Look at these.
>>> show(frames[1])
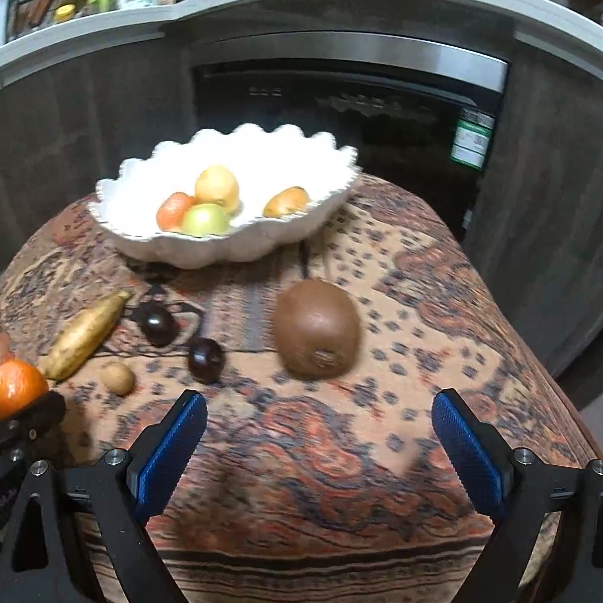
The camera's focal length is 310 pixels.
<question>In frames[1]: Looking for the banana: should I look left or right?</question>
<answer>left</answer>
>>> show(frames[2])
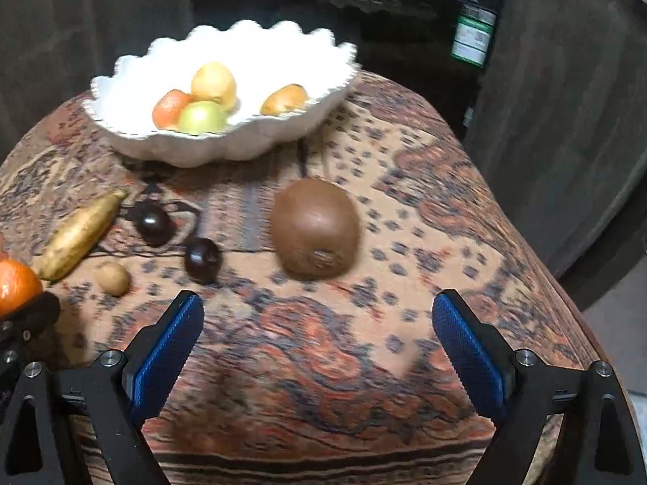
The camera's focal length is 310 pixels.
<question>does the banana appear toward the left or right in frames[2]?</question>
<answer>left</answer>
